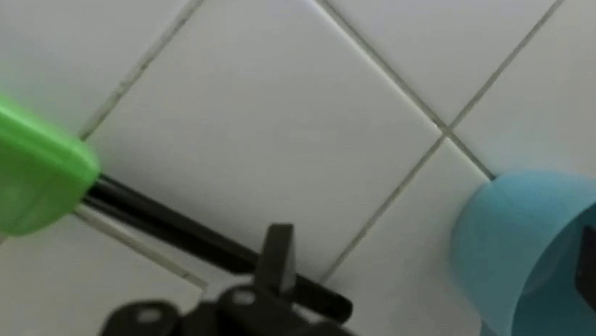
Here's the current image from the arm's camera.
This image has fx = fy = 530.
Please report the distance between the lens and the spot at (84, 328). Answer: Estimated at 20.8 cm.
Check whether the spot at (399, 176) lies at a greater depth than the spot at (145, 113). (Y/N) Answer: Y.
I'd like to know which is nearer the camera: the spot at (200, 196) or the spot at (433, 255). Answer: The spot at (200, 196), I think.
Checking: how far is the spot at (433, 255) from the spot at (145, 113)? Answer: approx 14.3 cm
How far is it from the spot at (292, 168) over to the spot at (343, 270)? Answer: Somewhere around 5.6 cm.
how far apart the spot at (84, 328) and the spot at (200, 196) Answer: That's roughly 6.7 cm.
Estimate the distance between the camera and the spot at (343, 270). Answer: 23.5 cm or so.
What's the range from the camera to the spot at (292, 168)? Answer: 21.3 cm.
